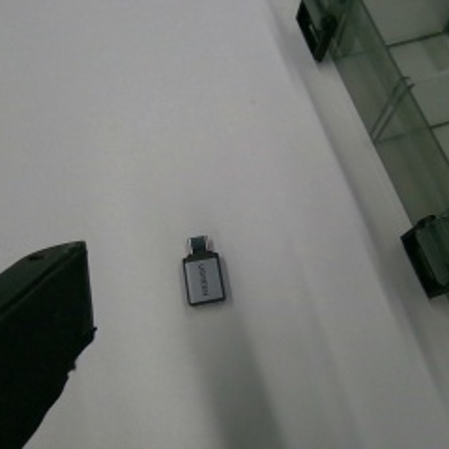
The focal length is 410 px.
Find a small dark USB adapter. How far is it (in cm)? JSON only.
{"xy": [202, 262], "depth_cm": 15.8}
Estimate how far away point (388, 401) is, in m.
0.149
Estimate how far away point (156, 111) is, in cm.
18.8
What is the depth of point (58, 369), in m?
0.075
